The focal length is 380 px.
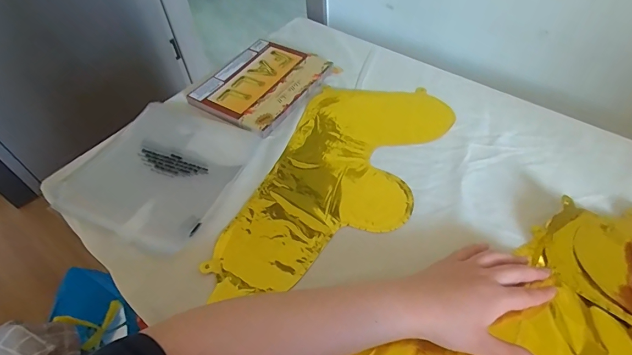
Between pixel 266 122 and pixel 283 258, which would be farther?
pixel 266 122

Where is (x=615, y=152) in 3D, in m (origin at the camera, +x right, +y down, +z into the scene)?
(0.401, -0.034, 0.509)

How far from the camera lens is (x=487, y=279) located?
37.1cm

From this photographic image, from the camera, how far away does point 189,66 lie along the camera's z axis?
6.639 feet

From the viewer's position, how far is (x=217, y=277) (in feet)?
1.415

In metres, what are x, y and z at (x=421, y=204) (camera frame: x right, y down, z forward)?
(0.134, 0.034, 0.479)

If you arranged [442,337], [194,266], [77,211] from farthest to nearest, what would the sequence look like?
[77,211] > [194,266] > [442,337]

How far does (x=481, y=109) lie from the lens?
0.596m

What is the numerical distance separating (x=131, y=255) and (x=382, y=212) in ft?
1.003

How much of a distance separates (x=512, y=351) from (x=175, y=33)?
189.4 centimetres

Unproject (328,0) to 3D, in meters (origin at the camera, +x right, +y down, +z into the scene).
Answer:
(0.031, -0.448, 0.961)

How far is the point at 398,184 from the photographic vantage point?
49.5 cm

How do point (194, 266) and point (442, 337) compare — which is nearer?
point (442, 337)

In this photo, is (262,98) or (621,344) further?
(262,98)

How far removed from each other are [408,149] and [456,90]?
6.50 inches

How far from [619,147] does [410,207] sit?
1.004 feet

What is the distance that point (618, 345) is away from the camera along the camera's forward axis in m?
0.360

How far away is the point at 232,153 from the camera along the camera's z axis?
547 mm

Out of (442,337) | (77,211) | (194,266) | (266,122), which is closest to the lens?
(442,337)

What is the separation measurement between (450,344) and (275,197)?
266 millimetres

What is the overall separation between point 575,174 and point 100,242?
0.609 metres

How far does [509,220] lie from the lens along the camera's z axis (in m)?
0.460

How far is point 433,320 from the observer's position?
34.8 cm
